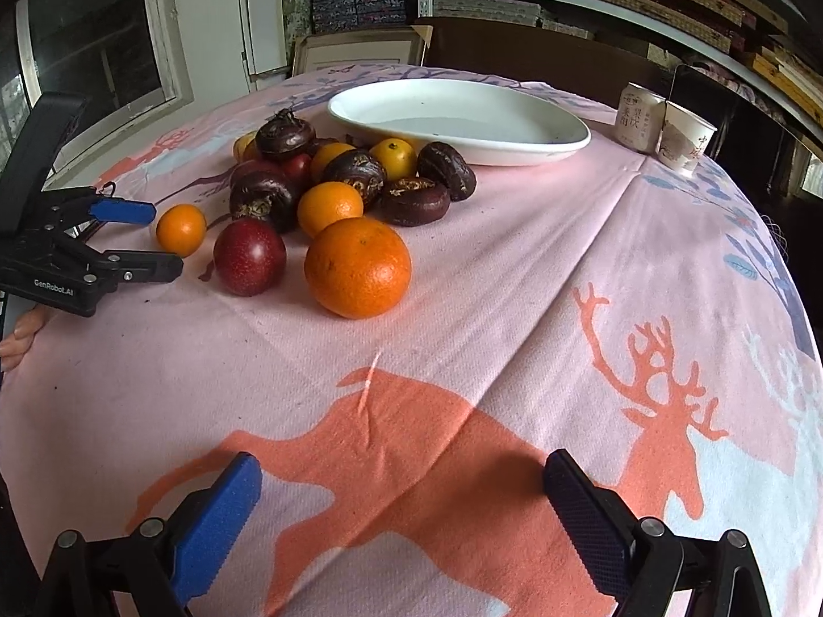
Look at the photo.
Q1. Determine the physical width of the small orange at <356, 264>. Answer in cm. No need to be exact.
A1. 4

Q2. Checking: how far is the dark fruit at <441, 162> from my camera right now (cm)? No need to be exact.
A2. 19

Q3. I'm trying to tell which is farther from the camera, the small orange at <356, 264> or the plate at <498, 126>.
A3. plate

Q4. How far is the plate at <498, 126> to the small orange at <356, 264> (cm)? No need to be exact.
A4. 30

